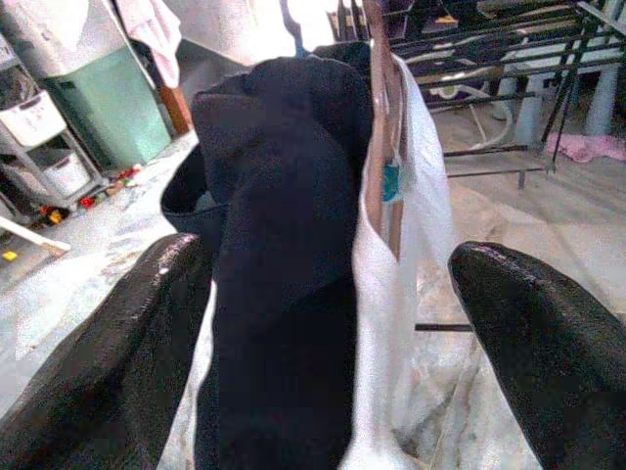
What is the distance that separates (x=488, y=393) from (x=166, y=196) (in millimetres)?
843

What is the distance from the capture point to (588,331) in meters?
0.063

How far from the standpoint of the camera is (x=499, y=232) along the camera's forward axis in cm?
115.2

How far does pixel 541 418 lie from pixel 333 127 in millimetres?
162

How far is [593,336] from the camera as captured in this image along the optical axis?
0.062 m

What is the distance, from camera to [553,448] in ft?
0.228

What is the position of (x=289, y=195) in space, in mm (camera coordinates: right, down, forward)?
(-11, -16, 165)

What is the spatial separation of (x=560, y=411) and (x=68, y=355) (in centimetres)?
8.0

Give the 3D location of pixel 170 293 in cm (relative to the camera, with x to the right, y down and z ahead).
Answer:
(-2.7, 1.1, 7.4)

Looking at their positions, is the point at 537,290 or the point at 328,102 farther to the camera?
the point at 328,102

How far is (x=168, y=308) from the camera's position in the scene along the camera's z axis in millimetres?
73

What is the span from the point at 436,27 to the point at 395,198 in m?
1.010

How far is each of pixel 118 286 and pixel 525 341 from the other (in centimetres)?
7.7

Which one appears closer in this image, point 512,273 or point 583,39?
point 512,273

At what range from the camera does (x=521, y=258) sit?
8.5cm

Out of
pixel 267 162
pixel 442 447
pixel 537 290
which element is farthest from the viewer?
pixel 442 447

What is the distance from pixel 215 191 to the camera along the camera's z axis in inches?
7.91

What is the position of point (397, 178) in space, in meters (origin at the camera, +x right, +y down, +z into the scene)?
(0.049, -0.034, 0.241)

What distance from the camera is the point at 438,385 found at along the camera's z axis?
0.872 meters

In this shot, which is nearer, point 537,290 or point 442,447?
point 537,290

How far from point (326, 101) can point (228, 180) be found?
65mm

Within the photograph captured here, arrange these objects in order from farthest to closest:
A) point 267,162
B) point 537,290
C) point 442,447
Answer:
point 442,447 > point 267,162 > point 537,290

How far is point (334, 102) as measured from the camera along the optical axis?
20.8cm
